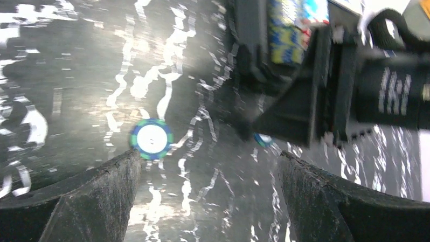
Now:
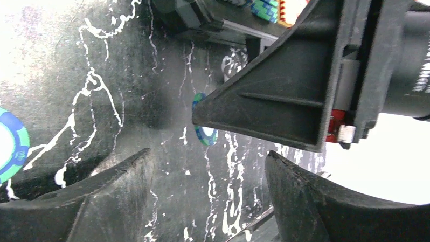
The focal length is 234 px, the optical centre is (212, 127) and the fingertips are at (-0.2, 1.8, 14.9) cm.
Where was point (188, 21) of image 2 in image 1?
[259, 78]
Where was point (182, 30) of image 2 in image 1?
[256, 84]
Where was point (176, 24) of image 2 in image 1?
[252, 81]
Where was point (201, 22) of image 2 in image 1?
[266, 78]
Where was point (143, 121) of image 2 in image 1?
[228, 139]
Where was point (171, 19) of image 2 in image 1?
[249, 78]
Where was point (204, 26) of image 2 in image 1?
[269, 80]
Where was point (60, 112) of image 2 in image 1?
[186, 128]
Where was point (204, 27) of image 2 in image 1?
[269, 81]
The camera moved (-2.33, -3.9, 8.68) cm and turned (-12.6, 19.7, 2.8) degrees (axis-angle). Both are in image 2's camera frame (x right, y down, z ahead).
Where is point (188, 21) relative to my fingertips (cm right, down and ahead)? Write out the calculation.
Same point in image 1: (259, 78)
Lens distortion: small
Corrected for the turn = (259, 78) rotated by (12.6, -19.7, -2.8) degrees = (174, 20)
Shift in x = 174 - 188 = -14 px
Pixels from centre = 174 - 212 = -38 px
Depth = (focal length * move right - pixels from centre * move ahead) / shift = (234 * (-2.33) - (-38) * 8.68) / (-14) = (-545.22 - (-329.84)) / (-14) = -215.38 / (-14) = 15.4 cm
Right of the camera = (x - centre x) * depth / focal length = (188 - 212) * 15.4 / 234 = -1.6 cm
Down from the camera = (y - centre y) * depth / focal length = (21 - 127) * 15.4 / 234 = -7.0 cm
Offset = (right, down, depth) - fingertips = (-1.6, -7.0, 15.4) - (-0.2, 1.8, 14.9) = (-1.4, -8.8, 0.5) cm
Between the fingers? no
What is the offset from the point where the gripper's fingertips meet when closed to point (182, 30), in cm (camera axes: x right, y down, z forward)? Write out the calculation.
Same point in image 1: (256, 84)
Lens distortion: small, but the shift is too small to rely on once the turn is undone
Depth: about 16.5 cm
Right of the camera = (x - centre x) * depth / focal length = (182 - 212) * 16.5 / 234 = -2.1 cm
Down from the camera = (y - centre y) * depth / focal length = (30 - 127) * 16.5 / 234 = -6.8 cm
Offset = (right, down, depth) - fingertips = (-2.1, -6.8, 16.5) - (-0.2, 1.8, 14.9) = (-1.9, -8.6, 1.6) cm
Between the fingers? no
